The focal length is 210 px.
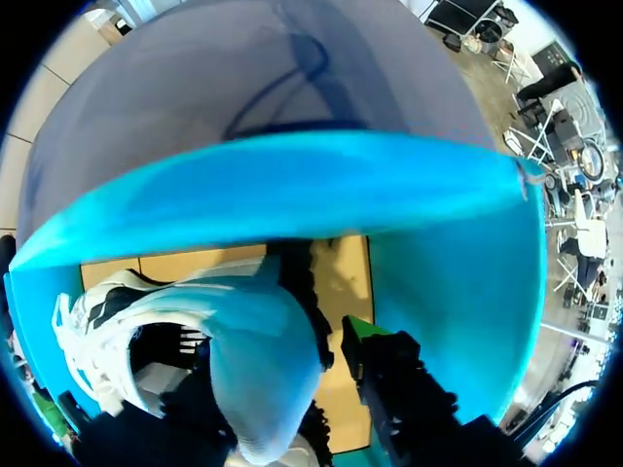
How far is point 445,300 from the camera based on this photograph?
0.068 m

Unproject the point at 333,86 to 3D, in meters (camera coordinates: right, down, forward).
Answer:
(0.024, -0.156, 0.168)

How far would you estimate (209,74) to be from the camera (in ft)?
0.527

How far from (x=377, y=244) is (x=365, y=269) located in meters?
0.026

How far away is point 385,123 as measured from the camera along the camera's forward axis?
17.0cm

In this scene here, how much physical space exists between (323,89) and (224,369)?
0.227 metres

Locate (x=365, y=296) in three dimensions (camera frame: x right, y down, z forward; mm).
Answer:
(45, 47, 158)

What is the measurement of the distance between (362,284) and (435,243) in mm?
92

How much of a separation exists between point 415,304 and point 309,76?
0.224 meters

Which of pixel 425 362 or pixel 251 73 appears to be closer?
pixel 425 362

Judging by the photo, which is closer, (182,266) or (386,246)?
(386,246)

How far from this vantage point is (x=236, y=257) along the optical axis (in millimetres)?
154

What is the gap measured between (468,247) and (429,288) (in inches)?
1.30

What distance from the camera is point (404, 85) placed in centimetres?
17.3

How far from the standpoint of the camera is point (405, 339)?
76 millimetres

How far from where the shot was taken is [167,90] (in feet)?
0.516

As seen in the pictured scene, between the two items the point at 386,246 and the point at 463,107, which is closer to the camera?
the point at 386,246

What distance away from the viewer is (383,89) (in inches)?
6.75

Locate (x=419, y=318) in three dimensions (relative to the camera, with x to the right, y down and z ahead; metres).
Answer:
(0.056, 0.041, 0.090)

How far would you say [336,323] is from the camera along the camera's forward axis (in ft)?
0.514

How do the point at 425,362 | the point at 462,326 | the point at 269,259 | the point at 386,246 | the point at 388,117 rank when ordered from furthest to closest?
the point at 388,117, the point at 269,259, the point at 386,246, the point at 425,362, the point at 462,326

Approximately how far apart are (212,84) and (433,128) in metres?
0.250

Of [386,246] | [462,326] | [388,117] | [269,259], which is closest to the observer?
[462,326]
